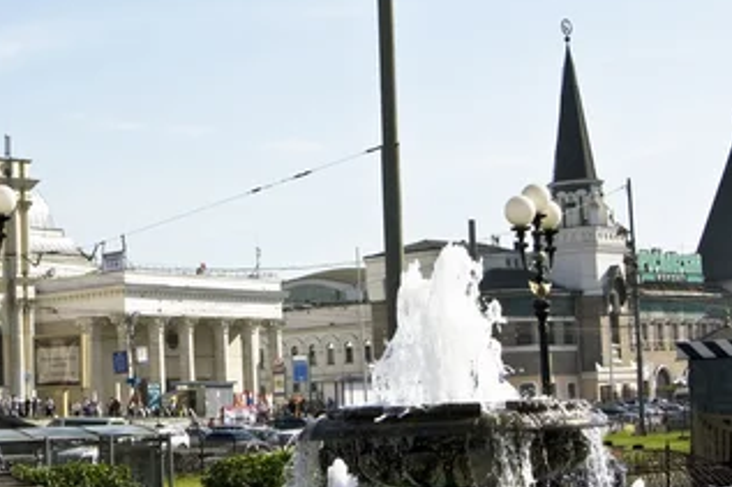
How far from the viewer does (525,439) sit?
1054 cm

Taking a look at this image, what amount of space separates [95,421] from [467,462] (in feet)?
141

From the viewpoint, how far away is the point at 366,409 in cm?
1048

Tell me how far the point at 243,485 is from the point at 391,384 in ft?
28.4

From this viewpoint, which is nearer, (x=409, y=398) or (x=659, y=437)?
(x=409, y=398)

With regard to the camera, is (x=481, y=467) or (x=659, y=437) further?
(x=659, y=437)

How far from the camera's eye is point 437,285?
38.5 ft

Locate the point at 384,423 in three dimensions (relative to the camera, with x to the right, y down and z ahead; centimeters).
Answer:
(11, 108, 1037)

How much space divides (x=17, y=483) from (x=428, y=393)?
5.91 metres

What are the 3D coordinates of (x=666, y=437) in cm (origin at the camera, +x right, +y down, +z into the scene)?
(879, 569, 5161)

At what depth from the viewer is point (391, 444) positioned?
34.1 ft

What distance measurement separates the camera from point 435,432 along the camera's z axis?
10358 mm

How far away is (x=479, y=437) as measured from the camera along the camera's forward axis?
1035 cm

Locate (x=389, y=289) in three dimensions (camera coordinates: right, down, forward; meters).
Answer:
(0.18, 0.36, 13.62)

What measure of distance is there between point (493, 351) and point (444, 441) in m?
1.67

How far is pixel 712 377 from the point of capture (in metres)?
27.5

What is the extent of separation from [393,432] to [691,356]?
59.6ft

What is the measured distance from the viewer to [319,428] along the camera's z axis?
10.6 m

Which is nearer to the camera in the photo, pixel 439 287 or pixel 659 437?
pixel 439 287

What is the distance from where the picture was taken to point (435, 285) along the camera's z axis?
11.7 metres

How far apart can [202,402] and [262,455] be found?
57201 mm
